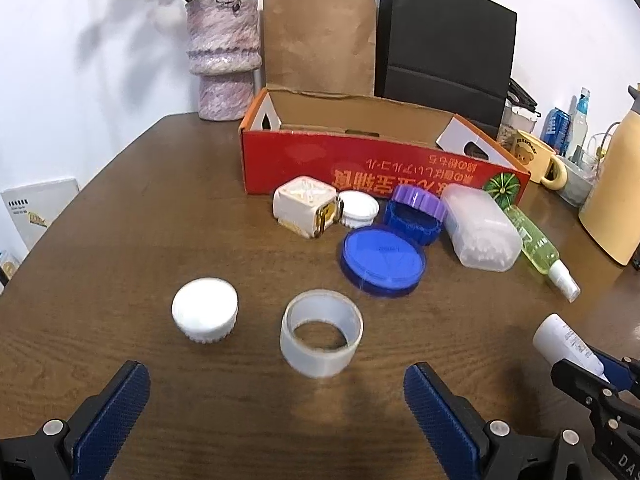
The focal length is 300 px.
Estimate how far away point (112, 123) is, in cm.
58.6
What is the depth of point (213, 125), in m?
0.47
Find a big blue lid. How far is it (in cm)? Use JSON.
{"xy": [385, 264], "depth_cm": 20.7}
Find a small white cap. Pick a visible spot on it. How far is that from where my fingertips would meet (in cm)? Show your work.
Where the fingertips would meet: pixel (274, 354), depth ≈ 13.1 cm
Small white cap: pixel (205, 303), depth ≈ 17.9 cm
Ahead = object depth - fingertip depth = 17.9 - 13.1 = 4.8 cm
Right of the fingertips ≈ -4.2 cm
Down from the fingertips ≈ -1.8 cm
Total distance = sqrt(ahead^2 + right^2 + down^2) = sqrt(4.8^2 + (-4.2)^2 + (-1.8)^2) = 6.6 cm
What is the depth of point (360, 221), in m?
0.25
